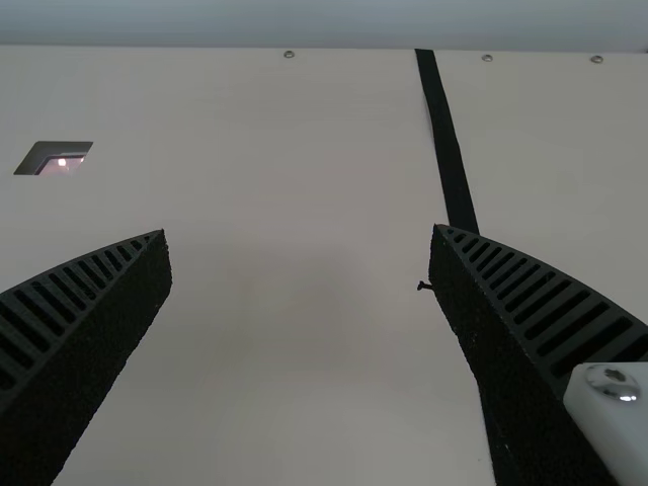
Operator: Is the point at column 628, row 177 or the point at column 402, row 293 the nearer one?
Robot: The point at column 402, row 293.
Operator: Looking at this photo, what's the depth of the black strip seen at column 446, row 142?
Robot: 40.7 cm.
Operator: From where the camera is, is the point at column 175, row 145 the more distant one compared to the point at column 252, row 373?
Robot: Yes.
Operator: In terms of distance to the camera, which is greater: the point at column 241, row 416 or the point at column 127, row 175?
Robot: The point at column 127, row 175.
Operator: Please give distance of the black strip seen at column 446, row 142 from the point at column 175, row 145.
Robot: 28.0 cm.
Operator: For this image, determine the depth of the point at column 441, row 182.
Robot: 37.3 cm.
